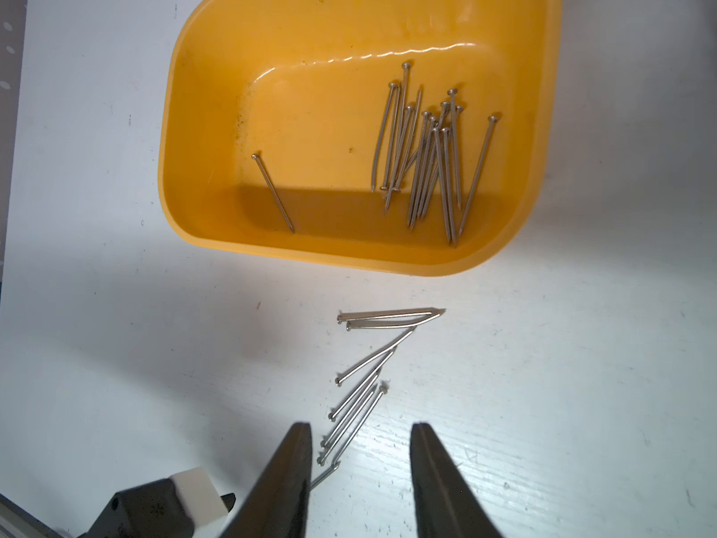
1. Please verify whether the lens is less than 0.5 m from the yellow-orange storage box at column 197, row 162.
Yes.
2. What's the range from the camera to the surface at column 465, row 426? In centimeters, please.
20.4 cm.
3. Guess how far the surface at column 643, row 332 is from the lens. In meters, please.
0.173 m.
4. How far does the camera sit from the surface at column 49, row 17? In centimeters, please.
38.8 cm.
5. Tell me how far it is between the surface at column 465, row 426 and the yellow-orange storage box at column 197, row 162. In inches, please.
10.5 in.
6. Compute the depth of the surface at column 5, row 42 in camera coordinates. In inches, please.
16.6 in.
